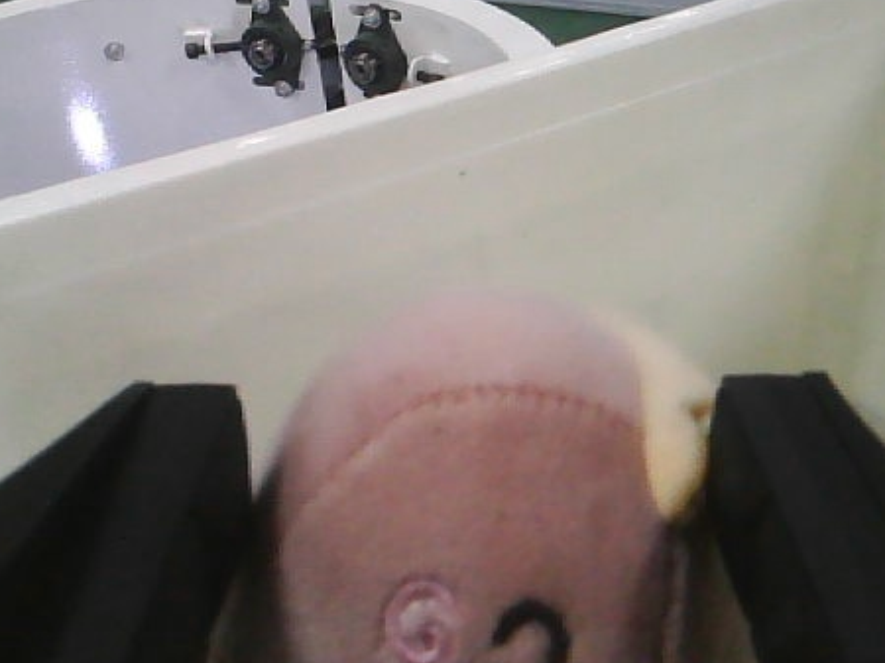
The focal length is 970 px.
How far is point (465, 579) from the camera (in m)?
0.094
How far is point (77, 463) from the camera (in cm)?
8.9
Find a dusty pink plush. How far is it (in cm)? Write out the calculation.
Pixel: (474, 561)
Edges: (274, 501), (651, 501)
Span in the image = 651 − 274 = 377 px
Physical span ≈ 3.9 cm
Depth = focal length × physical span / span in the image = 970 × 3.9 / 377 = 10.0 cm
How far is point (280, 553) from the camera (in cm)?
10.1
